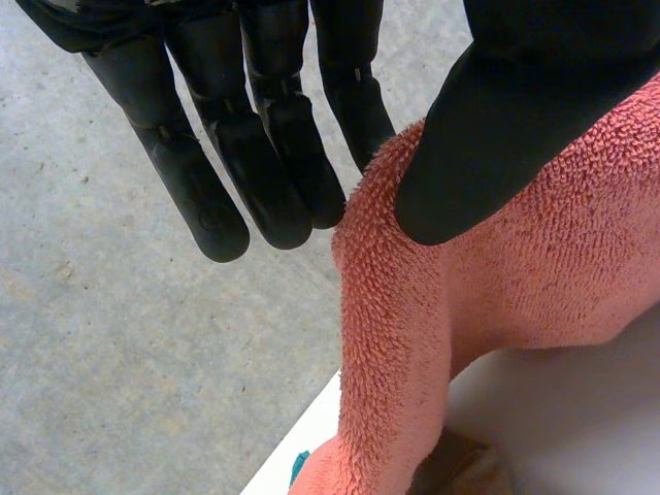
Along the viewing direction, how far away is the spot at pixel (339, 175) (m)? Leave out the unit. 0.716
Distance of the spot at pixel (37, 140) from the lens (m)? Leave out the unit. 0.587
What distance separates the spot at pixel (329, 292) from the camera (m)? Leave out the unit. 0.685
